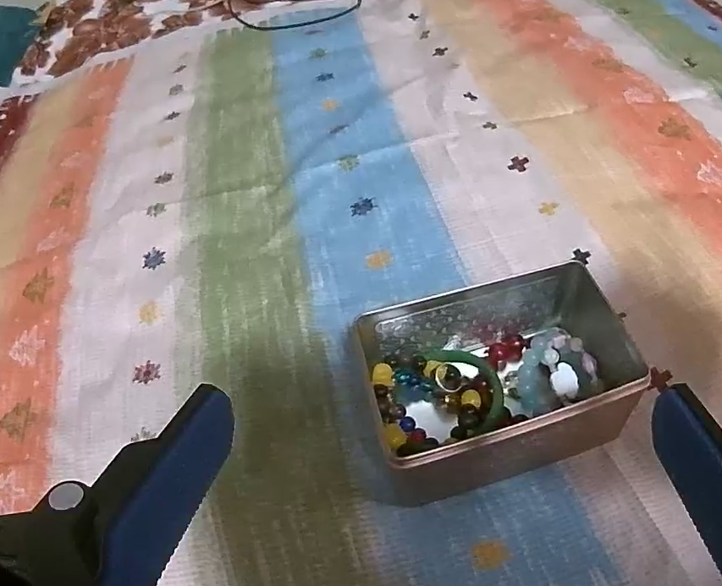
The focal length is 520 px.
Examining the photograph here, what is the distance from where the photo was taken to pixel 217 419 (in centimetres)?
11.1

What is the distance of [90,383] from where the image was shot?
354 mm

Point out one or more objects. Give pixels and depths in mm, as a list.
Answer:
- striped cloth (602, 161): 424 mm

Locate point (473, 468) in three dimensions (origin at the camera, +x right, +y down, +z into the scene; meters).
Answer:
(0.055, 0.091, 0.251)

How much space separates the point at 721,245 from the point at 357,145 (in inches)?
13.45

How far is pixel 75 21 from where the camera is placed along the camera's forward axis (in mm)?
780

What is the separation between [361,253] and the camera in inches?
15.82

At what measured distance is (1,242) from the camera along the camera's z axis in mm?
477

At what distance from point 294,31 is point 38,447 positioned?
603 mm

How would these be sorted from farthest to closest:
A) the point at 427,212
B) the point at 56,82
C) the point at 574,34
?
the point at 56,82 → the point at 574,34 → the point at 427,212

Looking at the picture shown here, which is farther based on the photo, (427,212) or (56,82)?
(56,82)

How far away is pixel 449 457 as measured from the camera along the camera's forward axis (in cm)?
23.1

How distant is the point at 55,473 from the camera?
0.307 m

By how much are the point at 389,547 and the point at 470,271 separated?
0.671 feet

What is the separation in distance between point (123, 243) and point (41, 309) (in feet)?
0.332

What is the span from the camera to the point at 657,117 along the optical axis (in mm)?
458

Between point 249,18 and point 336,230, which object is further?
point 249,18

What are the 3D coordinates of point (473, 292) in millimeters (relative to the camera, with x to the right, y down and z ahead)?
(64, 0, 291)
